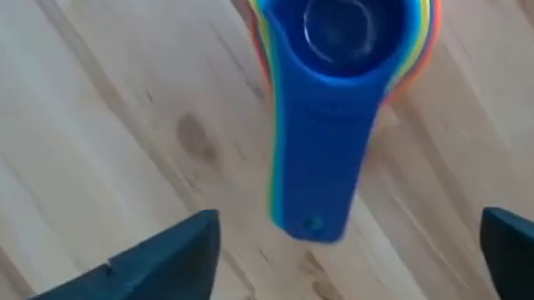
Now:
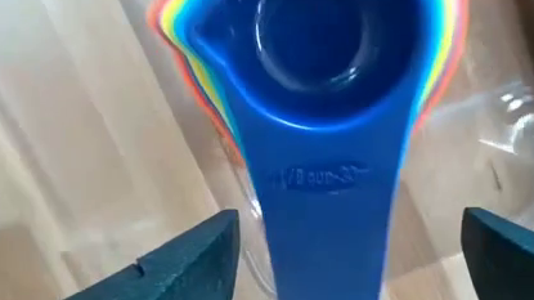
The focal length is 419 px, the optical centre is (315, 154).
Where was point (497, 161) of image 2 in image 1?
out of view
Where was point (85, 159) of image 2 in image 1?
out of view
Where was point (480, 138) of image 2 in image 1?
out of view
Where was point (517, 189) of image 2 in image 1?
out of view
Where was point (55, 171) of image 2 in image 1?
out of view
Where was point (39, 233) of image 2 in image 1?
out of view
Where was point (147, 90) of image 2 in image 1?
out of view
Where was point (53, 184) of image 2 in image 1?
out of view
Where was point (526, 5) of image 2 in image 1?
out of view
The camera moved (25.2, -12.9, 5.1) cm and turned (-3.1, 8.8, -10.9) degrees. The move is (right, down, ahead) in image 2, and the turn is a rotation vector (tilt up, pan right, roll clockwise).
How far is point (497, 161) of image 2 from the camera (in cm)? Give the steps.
Same point in image 1: out of view, so can't triangulate
Depth ≈ 18.6 cm
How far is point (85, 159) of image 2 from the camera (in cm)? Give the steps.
Same point in image 1: out of view, so can't triangulate
Depth ≈ 18.0 cm
